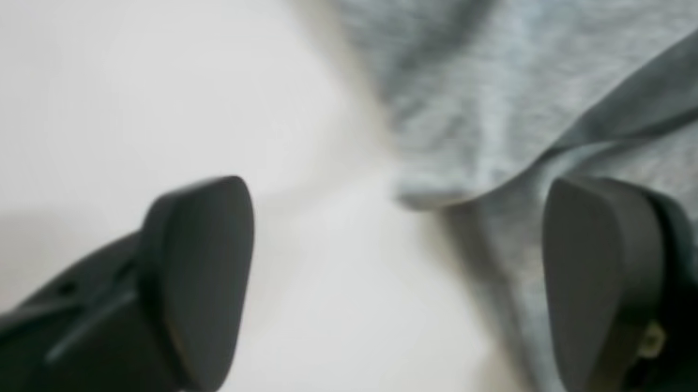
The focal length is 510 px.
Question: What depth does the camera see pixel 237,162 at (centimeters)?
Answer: 18.0

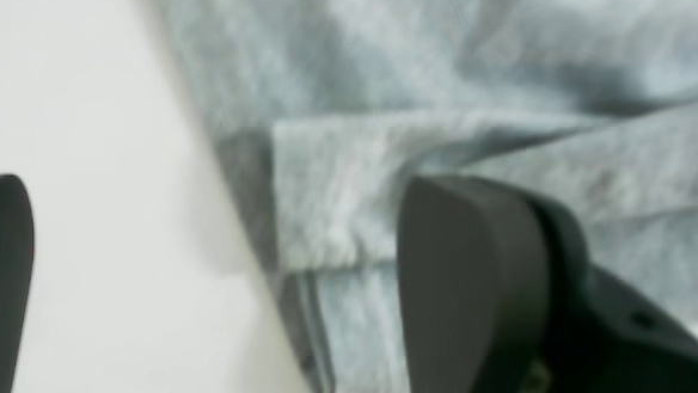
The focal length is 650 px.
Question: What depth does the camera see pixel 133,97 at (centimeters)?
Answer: 20.8

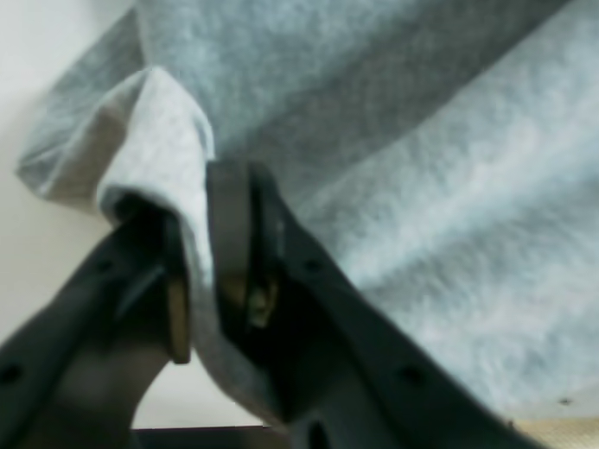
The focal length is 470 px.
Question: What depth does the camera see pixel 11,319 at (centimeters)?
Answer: 18.3

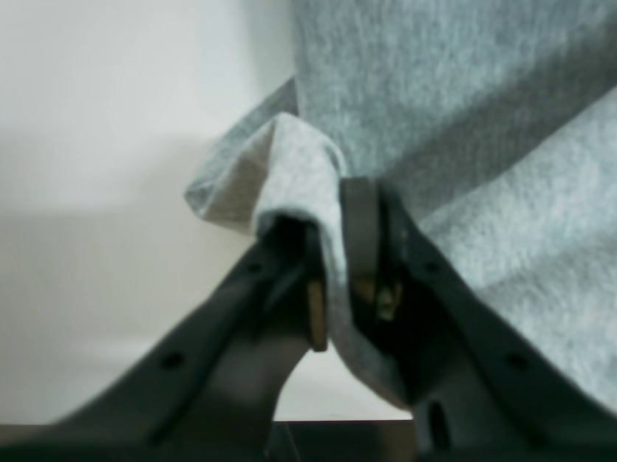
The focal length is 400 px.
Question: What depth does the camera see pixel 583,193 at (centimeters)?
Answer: 13.0

